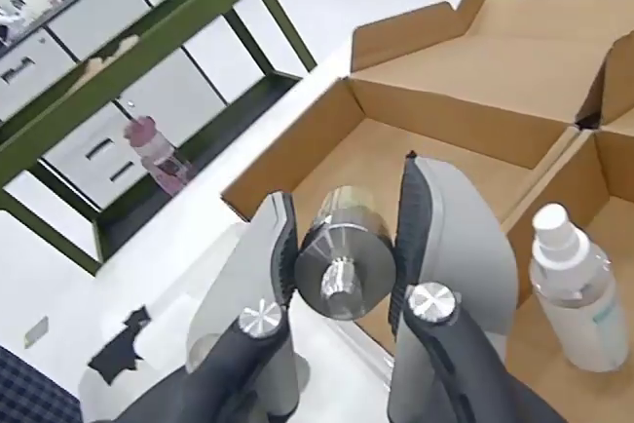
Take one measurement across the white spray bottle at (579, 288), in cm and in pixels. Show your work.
Real span ≈ 3.8 cm
Edge pixels: (541, 303), (613, 275)
Apparent span = √((613 − 541)² + (303 − 275)²) = 77 px
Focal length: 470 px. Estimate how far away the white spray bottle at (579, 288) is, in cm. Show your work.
Depth = focal length × real span ÷ apparent span = 470 × 3.8 ÷ 77 = 23.2 cm
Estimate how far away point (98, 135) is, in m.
1.910
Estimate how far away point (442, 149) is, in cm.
48.5
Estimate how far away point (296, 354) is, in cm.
40.7
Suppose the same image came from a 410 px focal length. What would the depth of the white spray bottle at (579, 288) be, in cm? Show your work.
Depth = focal length × real span ÷ apparent span = 410 × 3.8 ÷ 77 = 20.2 cm
